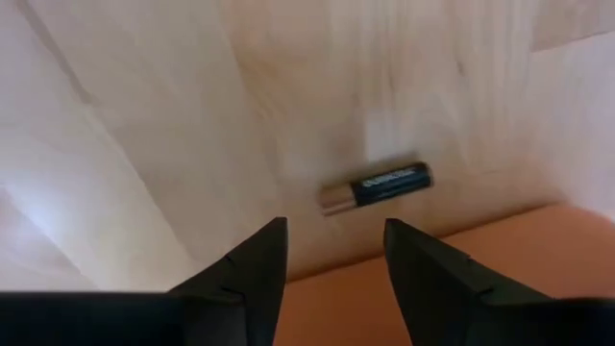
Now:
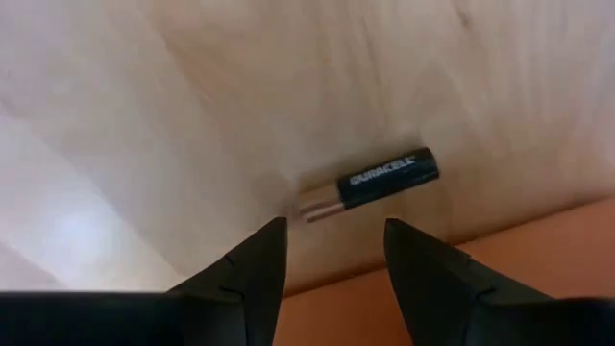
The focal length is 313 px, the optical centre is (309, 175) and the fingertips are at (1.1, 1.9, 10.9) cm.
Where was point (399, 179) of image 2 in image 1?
[402, 184]
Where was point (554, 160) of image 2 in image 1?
[515, 177]
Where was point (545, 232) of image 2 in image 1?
[505, 232]
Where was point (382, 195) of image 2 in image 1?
[387, 197]
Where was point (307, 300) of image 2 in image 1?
[314, 284]
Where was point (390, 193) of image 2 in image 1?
[393, 196]
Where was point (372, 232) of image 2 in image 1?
[374, 227]
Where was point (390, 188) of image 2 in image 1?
[394, 192]
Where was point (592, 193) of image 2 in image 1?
[538, 201]
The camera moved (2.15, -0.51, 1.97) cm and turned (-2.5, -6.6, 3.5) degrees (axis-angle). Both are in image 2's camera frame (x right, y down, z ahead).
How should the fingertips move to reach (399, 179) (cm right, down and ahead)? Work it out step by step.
Match in image 1: (402, 184)
Lens distortion: small
With the camera's turn undone = (402, 184) rotated by (2.5, 6.6, -3.5) degrees = (443, 163)
Parallax in x = 443 − 399 = 44 px
Pixels from centre = 443 − 309 = 134 px
Depth = (focal length × move right − pixels from centre × move ahead) / parallax = (313 × 2.15 − 134 × 1.97) / 44 = (672.95 − 263.98) / 44 = 408.97 / 44 = 9.3 cm
Right of the camera = (x − centre x) × depth / focal length = (399 − 309) × 9.3 / 313 = 2.7 cm
Down from the camera = (y − centre y) × depth / focal length = (179 − 175) × 9.3 / 313 = 0.1 cm
Offset = (right, down, depth) − fingertips = (2.7, 0.1, 9.3) − (1.1, 1.9, 10.9) = (1.6, -1.8, -1.6) cm
Between the fingers? no
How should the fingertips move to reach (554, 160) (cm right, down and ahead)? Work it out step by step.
Match in image 1: (515, 177)
Lens distortion: small, but the point shifts too little to triangulate reliably
Depth ≈ 10.1 cm
Right of the camera = (x − centre x) × depth / focal length = (554 − 309) × 10.1 / 313 = 7.9 cm
Down from the camera = (y − centre y) × depth / focal length = (160 − 175) × 10.1 / 313 = -0.5 cm
Offset = (right, down, depth) − fingertips = (7.9, -0.5, 10.1) − (1.1, 1.9, 10.9) = (6.8, -2.4, -0.8) cm
Between the fingers? no
